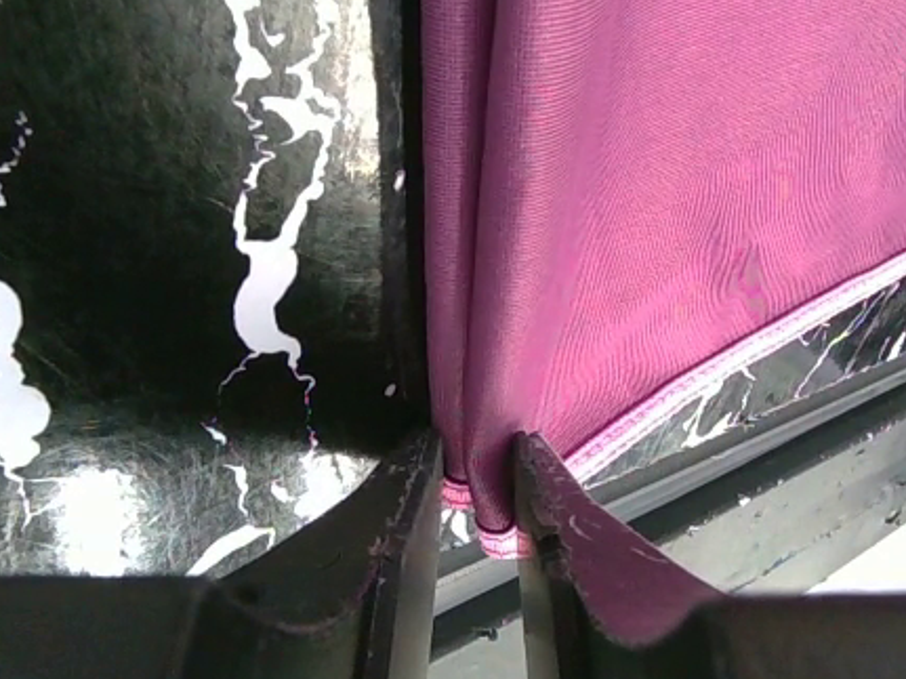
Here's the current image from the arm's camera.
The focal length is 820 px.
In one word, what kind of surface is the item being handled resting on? Table
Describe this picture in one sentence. A gripper's two dark jaws are closed on the folded corner of a pink cloth lying on a shiny black surface with white marble-like veins.
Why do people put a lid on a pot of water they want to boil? To keep the heat in
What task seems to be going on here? The gripper seems to be folding or moving a cloth.
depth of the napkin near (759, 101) Approximately 15.0 cm.
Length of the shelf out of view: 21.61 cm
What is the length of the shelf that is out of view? 21.61 cm
